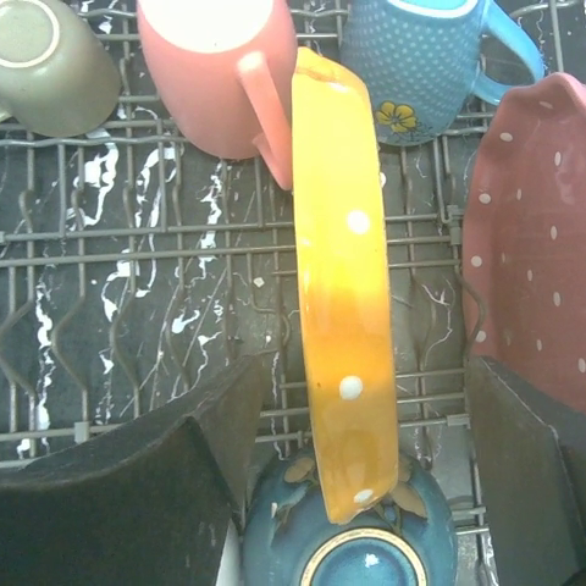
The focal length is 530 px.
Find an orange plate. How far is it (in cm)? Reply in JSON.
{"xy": [338, 204], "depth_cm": 14.6}
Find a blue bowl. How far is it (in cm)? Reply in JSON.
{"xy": [390, 548], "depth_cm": 24.9}
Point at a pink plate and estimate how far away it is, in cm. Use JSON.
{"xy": [584, 271], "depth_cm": 21.2}
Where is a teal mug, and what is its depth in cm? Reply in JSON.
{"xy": [410, 42], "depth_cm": 25.5}
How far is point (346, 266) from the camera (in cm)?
14.4
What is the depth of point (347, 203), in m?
0.15
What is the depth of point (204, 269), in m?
0.33
